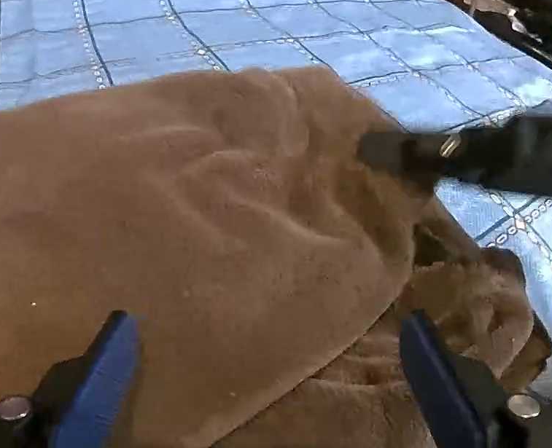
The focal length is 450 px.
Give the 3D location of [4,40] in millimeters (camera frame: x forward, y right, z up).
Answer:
(461, -348, 232)

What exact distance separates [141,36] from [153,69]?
4.12 inches

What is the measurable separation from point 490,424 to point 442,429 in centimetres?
1.7

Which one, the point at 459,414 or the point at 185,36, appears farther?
the point at 185,36

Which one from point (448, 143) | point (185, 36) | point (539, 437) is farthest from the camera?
point (185, 36)

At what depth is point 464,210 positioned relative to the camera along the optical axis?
0.34 m

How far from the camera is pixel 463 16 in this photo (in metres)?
0.82

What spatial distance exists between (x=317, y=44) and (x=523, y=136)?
19.50 inches

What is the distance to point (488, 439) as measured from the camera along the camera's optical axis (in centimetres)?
6.7

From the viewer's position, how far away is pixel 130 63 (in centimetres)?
45.9

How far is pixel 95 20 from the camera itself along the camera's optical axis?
1.763ft

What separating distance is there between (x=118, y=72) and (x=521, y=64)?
65.7cm

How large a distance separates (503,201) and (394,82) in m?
0.24

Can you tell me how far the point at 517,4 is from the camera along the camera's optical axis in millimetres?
1507

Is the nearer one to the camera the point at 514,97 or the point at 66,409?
the point at 66,409

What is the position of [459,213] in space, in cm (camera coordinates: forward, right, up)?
(33.9, 14.7, 0.8)

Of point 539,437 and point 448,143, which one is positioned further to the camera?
point 448,143

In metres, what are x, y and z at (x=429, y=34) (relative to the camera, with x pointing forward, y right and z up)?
(0.682, 0.264, 0.319)

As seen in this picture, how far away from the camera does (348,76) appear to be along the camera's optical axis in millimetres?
519

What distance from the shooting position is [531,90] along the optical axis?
590 millimetres

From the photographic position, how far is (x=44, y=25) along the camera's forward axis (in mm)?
501

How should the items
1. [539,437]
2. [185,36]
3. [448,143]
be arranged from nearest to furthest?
[539,437], [448,143], [185,36]

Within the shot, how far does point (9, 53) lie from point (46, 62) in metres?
0.06
